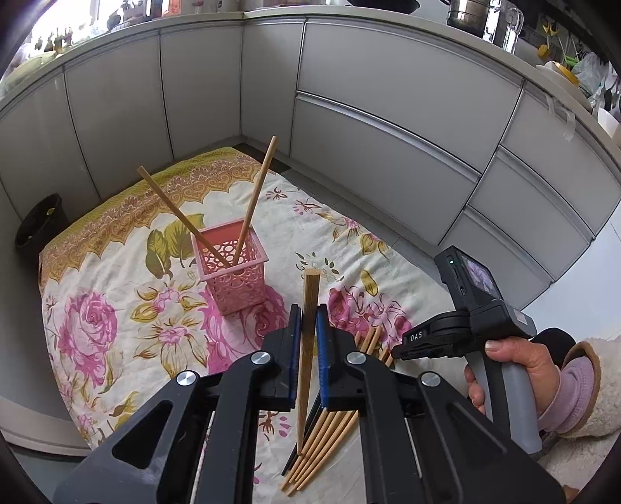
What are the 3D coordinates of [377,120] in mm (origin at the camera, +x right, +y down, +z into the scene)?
(214, -428, 662)

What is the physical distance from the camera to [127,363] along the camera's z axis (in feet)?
0.769

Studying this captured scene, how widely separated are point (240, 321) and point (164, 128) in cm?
97.4

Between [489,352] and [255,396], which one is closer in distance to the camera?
[255,396]

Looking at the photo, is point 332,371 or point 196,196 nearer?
point 332,371

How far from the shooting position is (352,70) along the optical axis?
1.960 ft

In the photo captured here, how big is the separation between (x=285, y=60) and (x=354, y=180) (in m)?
0.581

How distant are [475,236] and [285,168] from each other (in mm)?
892

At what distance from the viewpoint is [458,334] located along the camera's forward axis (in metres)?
0.162

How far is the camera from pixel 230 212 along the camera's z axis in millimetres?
439

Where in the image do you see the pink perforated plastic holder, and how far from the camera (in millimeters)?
[235, 279], 264 millimeters

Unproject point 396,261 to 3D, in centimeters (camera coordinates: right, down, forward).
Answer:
(15.3, 1.4, 40.7)

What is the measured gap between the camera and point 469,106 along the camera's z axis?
0.441 metres

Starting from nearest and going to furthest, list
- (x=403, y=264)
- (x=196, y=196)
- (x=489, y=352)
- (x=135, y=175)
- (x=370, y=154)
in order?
(x=489, y=352), (x=403, y=264), (x=196, y=196), (x=370, y=154), (x=135, y=175)

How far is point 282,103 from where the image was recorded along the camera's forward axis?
2.850 ft

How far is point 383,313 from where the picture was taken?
341mm

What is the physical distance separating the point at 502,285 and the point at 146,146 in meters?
1.503

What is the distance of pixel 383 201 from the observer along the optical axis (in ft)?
2.753
